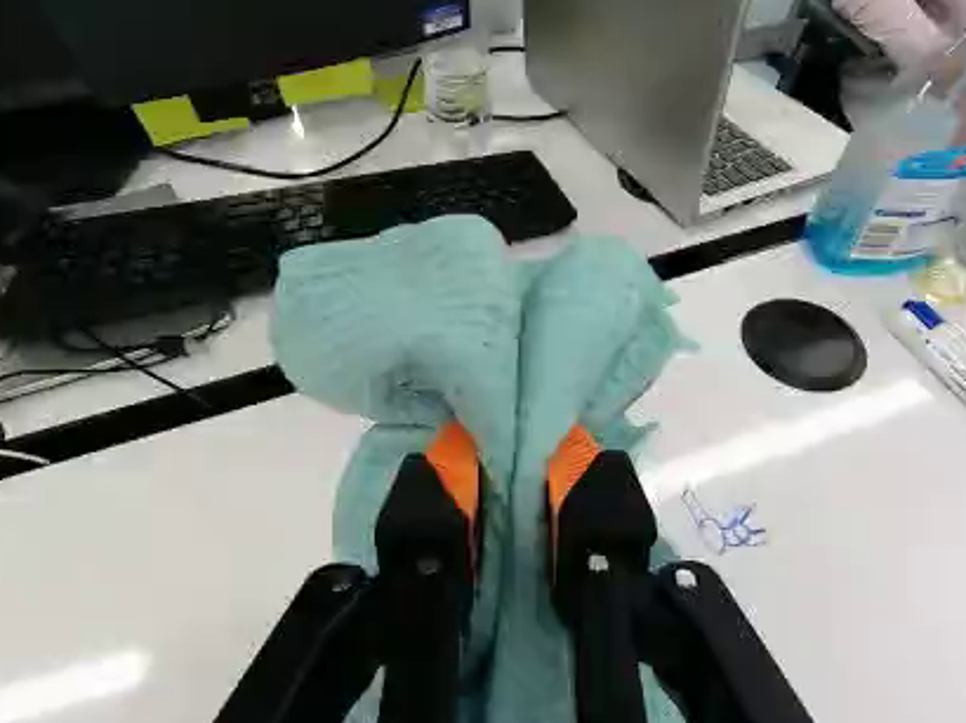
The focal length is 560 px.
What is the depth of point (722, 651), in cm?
10.6
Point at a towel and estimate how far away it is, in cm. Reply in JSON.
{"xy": [528, 323], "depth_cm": 14.9}
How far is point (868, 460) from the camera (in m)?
0.366
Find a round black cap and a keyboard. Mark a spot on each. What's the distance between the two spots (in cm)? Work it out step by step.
Round black cap: pixel (804, 347), depth ≈ 42.2 cm
Keyboard: pixel (246, 239), depth ≈ 45.1 cm
Difference in the image plane ≈ 44.1 cm
Depth difference = 45.1 − 42.2 = 2.9 cm
Straight-line distance = √(difference in the image plane² + depth difference²) = √(44.1² + 2.9²) = 44.2 cm
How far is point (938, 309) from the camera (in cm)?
43.9
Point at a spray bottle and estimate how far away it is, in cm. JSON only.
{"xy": [905, 189], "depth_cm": 40.2}
